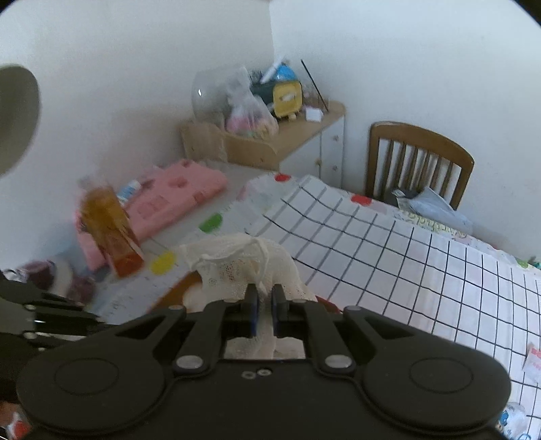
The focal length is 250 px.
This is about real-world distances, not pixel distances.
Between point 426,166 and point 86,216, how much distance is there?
1.077m

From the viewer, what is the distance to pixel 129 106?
549 mm

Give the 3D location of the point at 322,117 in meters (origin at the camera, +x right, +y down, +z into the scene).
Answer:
(0.216, -0.432, 0.873)

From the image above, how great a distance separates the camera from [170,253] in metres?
0.408

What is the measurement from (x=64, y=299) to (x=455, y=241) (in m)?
0.565

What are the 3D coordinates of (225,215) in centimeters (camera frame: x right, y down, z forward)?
(-7.8, -3.1, 48.0)

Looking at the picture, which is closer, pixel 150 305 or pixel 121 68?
pixel 150 305

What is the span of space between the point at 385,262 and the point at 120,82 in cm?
73.0

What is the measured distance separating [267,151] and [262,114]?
0.176 m

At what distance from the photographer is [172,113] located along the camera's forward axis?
67.6 cm

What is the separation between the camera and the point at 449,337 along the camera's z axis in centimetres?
24.2

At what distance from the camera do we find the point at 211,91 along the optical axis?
622mm

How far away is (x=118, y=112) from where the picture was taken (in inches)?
20.86

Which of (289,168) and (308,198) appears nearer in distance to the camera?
(308,198)

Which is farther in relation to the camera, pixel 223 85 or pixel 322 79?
pixel 322 79

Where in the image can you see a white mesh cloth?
(243, 267)

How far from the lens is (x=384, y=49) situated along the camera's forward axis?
71.0 centimetres

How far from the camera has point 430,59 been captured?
62.8 centimetres
